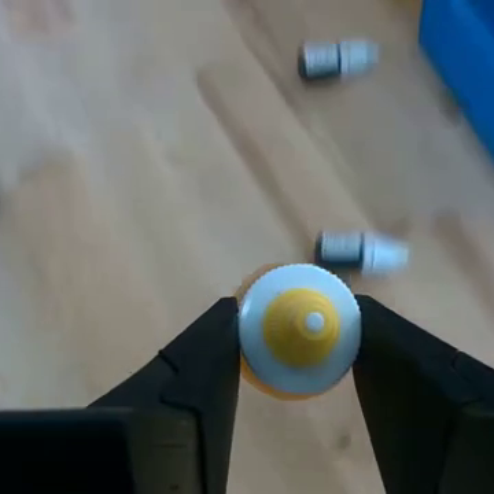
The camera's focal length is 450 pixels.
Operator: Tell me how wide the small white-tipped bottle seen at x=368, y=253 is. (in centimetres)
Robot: 2.4 cm
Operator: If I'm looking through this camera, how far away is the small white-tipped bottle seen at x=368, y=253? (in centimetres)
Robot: 23.1 cm
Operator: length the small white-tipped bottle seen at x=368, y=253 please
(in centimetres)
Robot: 5.3 cm
